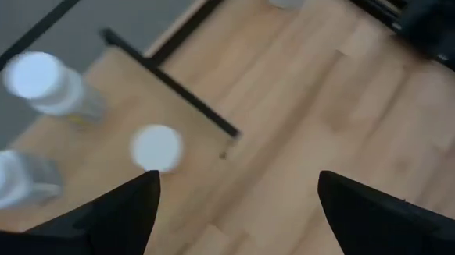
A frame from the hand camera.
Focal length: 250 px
<question>To grab the small white bottle at column 14, row 178, do I steer left or right?</question>
<answer>left</answer>
<question>How far are the gripper fingertips from the white cap at column 157, row 141 in centimeters?</question>
<answer>14 centimetres</answer>
<question>Would a 20 centimetres advance of the TCP along its approach vector fall short of the small white bottle at column 14, row 178? Write 1 for yes and 0 for no.</question>
<answer>0</answer>
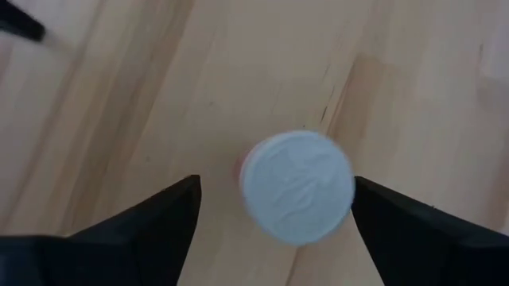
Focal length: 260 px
<question>How far are the gripper fingertips from the white cap in centimeters?</question>
<answer>2 centimetres</answer>
